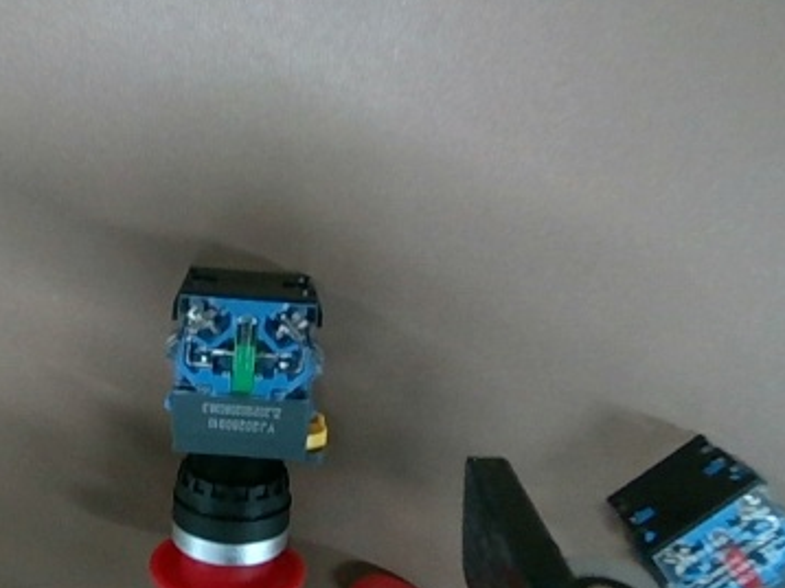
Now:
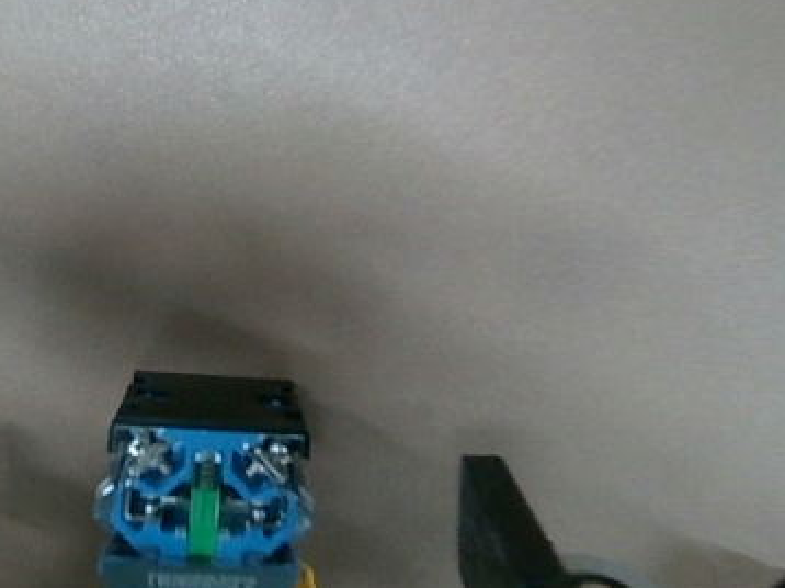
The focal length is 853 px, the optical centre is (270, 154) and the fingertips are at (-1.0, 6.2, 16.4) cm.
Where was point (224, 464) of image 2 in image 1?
[259, 325]
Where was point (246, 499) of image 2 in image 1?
[275, 352]
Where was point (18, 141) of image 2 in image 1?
[101, 92]
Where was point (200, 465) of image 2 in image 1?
[241, 326]
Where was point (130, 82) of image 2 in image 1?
[187, 45]
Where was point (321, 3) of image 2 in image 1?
out of view
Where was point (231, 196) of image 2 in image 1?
[264, 133]
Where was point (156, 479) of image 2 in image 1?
[209, 336]
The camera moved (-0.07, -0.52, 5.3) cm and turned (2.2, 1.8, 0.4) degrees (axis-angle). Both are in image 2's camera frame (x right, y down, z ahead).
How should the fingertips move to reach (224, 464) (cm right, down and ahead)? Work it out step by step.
Match in image 1: (259, 325)
Lens distortion: small
With the camera's turn undone = (259, 325) rotated by (-2.2, -1.8, -0.4) degrees = (233, 360)
Parallax in y = 360 - 464 = -104 px
Pixels from centre = 360 - 154 = 206 px
Depth = (focal length · move down - pixels from centre · move ahead) / parallax = (853 · (-0.52) - 206 · 5.3) / (-104) = (-443.56 - 1091.8) / (-104) = -1535.36 / (-104) = 14.8 cm
Right of the camera = (x - centre x) · depth / focal length = (224 - 270) · 14.8 / 853 = -0.8 cm
Down from the camera = (y - centre y) · depth / focal length = (464 - 154) · 14.8 / 853 = 5.4 cm
Offset = (right, down, depth) - fingertips = (-0.8, 5.4, 14.8) - (-1.0, 6.2, 16.4) = (0.2, -0.8, -1.6) cm
If I closed now, would that point be between the fingertips? maybe
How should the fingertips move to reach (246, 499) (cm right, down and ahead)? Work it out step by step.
Match in image 1: (275, 352)
Lens distortion: small
With the camera's turn undone = (275, 352) rotated by (-2.2, -1.8, -0.4) degrees = (250, 387)
Parallax in y = 387 - 499 = -112 px
Pixels from centre = 387 - 154 = 233 px
Depth = (focal length · move down - pixels from centre · move ahead) / parallax = (853 · (-0.52) - 233 · 5.3) / (-112) = (-443.56 - 1234.9) / (-112) = -1678.46 / (-112) = 15.0 cm
Right of the camera = (x - centre x) · depth / focal length = (246 - 270) · 15.0 / 853 = -0.4 cm
Down from the camera = (y - centre y) · depth / focal length = (499 - 154) · 15.0 / 853 = 6.1 cm
Offset = (right, down, depth) - fingertips = (-0.4, 6.1, 15.0) - (-1.0, 6.2, 16.4) = (0.6, -0.1, -1.4) cm
If I closed now, would that point be between the fingertips? yes
